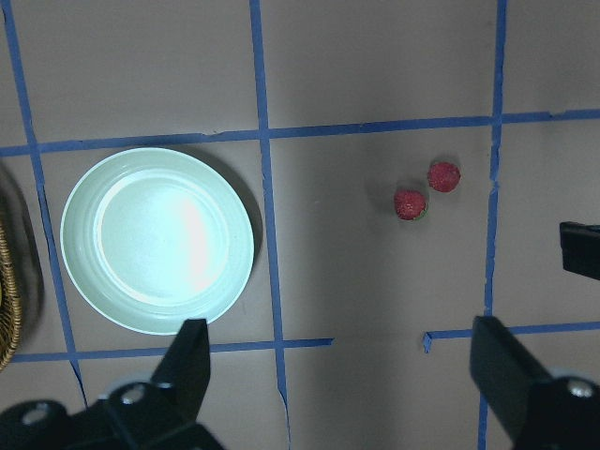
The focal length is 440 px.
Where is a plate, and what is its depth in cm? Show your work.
Location: (157, 243)
Opposite edges: (66, 268), (245, 211)
Span in the image = √((245 - 66)² + (268 - 211)²) = 188 px
Physical span ≈ 19.8 cm
Depth = focal length · physical span / span in the image = 440 · 19.8 / 188 = 46.3 cm
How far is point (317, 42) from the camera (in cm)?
43.1
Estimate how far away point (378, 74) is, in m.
0.438
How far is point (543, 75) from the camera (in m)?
0.440
